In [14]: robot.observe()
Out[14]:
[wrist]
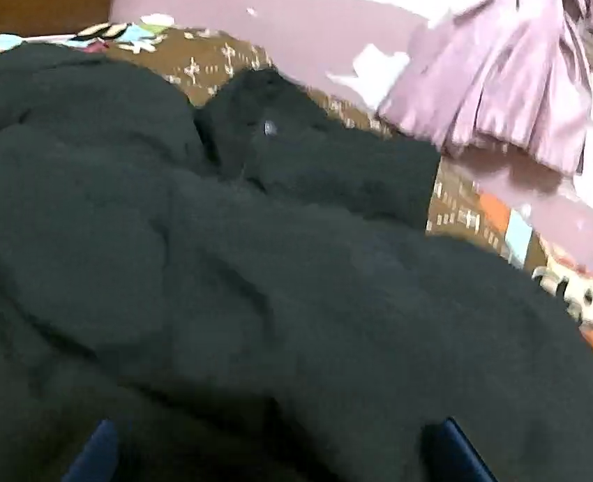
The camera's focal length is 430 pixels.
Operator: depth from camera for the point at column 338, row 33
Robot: 97.8cm
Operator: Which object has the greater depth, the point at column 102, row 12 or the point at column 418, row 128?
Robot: The point at column 102, row 12
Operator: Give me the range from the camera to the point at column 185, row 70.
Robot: 67.3cm
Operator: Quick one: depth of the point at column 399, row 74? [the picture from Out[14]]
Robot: 94.0cm
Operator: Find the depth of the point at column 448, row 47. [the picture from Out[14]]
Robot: 85.9cm
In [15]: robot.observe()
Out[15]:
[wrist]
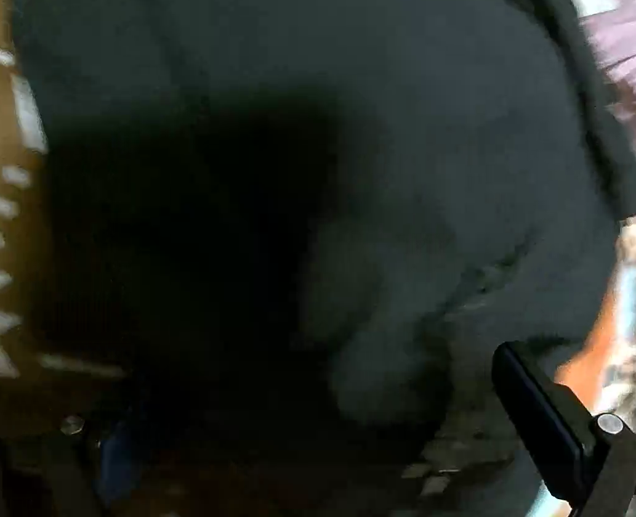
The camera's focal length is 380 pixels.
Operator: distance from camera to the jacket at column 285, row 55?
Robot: 11.5cm
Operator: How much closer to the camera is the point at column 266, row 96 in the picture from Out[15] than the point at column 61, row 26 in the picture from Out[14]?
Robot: 85.2cm
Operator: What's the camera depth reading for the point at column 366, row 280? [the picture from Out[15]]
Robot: 12.2cm
